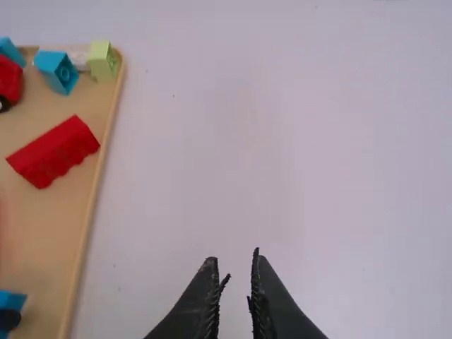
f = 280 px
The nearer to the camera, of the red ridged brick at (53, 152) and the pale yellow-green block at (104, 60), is the red ridged brick.
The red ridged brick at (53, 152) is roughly 3.7 centimetres across.
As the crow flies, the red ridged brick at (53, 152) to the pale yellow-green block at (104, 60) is 11.9 centimetres.
